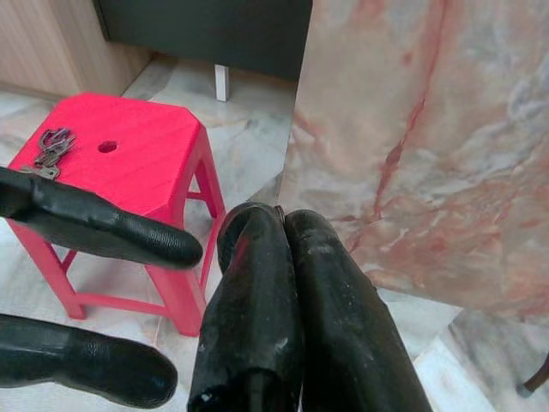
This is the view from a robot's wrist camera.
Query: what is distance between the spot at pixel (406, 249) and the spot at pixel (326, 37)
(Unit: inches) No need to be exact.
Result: 15 in.
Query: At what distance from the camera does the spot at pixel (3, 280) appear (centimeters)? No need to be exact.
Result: 86 cm.
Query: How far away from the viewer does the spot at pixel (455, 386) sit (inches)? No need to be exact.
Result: 29 in.
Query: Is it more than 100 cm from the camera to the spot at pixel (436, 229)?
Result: No.
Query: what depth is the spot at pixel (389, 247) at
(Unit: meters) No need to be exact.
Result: 0.57 m.
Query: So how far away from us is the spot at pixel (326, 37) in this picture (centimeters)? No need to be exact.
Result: 33 cm.
